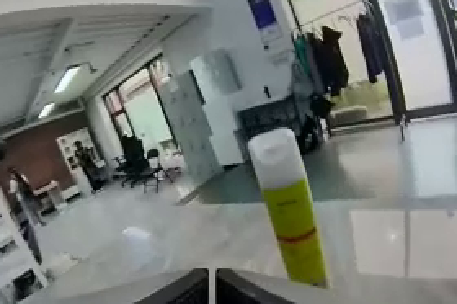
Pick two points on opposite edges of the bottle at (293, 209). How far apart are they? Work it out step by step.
Actual size ≈ 5.2 cm
Endpoints: (269, 217), (313, 203)
Apparent size = √((313 - 269)² + (217 - 203)²) = 46 px
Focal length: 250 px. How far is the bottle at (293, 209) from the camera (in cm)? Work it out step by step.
Depth = focal length · actual size / apparent size = 250 · 5.2 / 46 = 28.3 cm
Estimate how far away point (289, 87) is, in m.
3.01
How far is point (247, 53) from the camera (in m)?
3.24
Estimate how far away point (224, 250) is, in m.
0.50
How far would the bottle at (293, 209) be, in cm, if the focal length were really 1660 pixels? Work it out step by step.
Depth = focal length · actual size / apparent size = 1660 · 5.2 / 46 = 187.7 cm
